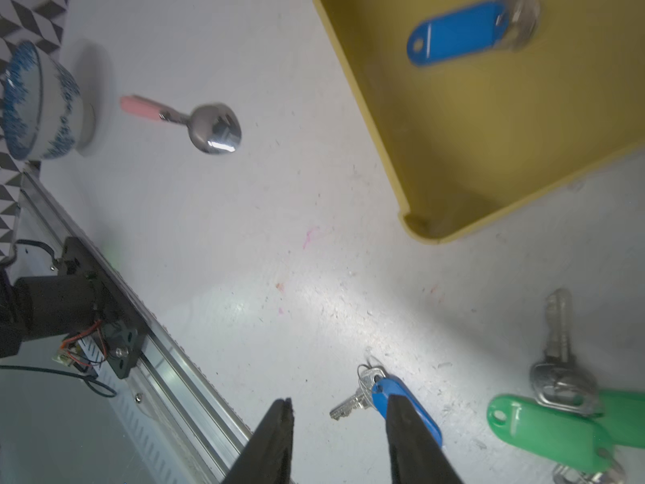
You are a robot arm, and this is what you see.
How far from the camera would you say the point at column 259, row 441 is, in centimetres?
About 6.7 cm.
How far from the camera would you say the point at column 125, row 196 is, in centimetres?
About 28.4 cm.
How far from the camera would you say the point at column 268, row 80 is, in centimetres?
About 20.4 cm.
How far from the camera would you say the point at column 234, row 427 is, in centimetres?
About 22.1 cm.
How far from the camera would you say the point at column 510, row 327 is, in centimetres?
About 14.1 cm.
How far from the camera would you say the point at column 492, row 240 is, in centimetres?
About 14.4 cm.
